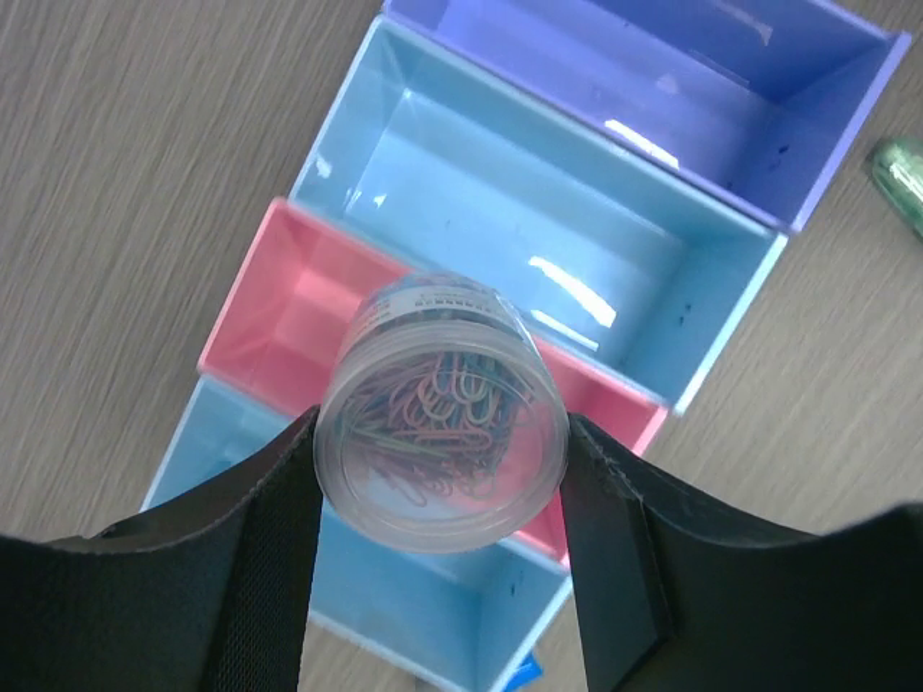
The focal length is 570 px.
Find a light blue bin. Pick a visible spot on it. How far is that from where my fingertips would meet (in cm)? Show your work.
Where the fingertips would meet: at (449, 418), depth ~ 14.9 cm
Light blue bin: at (440, 165), depth ~ 27.2 cm
Forward = object depth - fingertip depth = 27.2 - 14.9 = 12.3 cm
Right of the fingertips ~ -0.7 cm
Down from the fingertips ~ -10.7 cm
Straight-line distance = sqrt(forward**2 + right**2 + down**2) = sqrt(12.3**2 + (-0.7)**2 + (-10.7)**2) = 16.3 cm
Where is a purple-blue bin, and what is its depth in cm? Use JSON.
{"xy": [742, 94], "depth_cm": 26.0}
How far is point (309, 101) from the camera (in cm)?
27.2
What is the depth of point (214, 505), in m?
0.08
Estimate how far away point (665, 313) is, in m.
0.26
